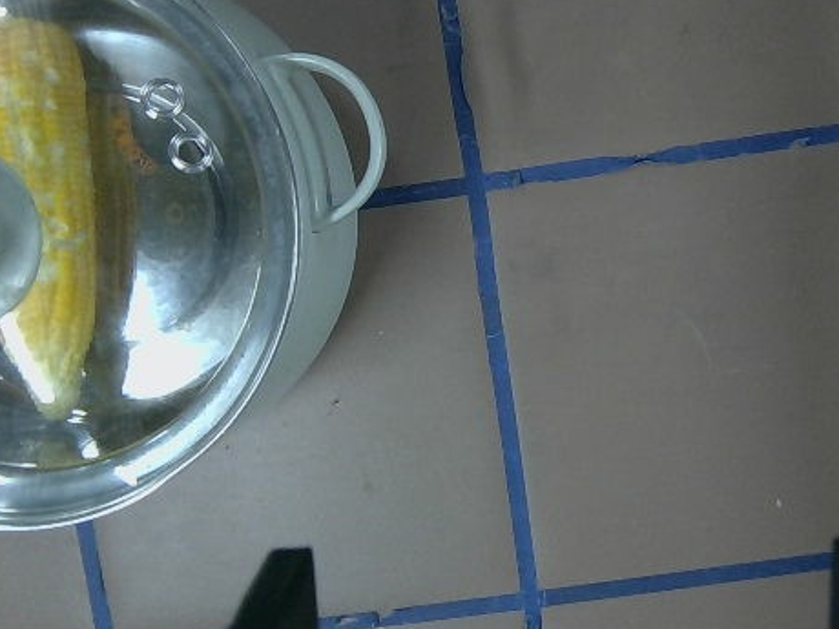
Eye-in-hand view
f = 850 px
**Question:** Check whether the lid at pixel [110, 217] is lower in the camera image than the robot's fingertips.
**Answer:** no

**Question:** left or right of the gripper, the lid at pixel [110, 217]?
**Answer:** left

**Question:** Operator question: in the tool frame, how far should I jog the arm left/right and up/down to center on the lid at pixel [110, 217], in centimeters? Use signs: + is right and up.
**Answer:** (-19.8, 4.9)

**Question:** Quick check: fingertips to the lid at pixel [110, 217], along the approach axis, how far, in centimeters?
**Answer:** 24.5

